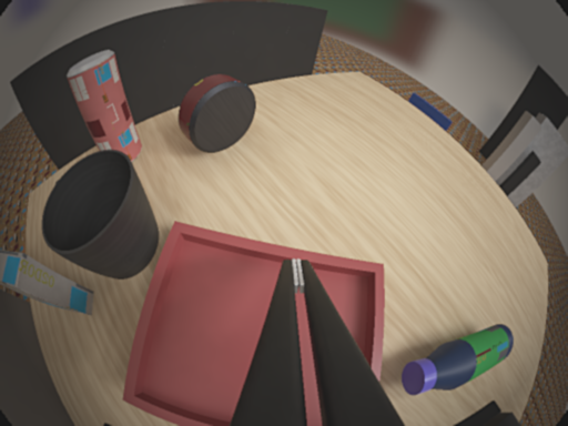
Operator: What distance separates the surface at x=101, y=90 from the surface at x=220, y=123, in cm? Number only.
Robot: 13.0
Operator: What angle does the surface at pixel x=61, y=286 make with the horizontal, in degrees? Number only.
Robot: 90
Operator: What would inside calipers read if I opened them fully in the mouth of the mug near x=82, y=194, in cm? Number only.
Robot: 8.4
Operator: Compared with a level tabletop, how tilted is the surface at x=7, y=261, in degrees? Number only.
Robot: 0
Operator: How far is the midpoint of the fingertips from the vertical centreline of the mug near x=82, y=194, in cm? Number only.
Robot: 15.2
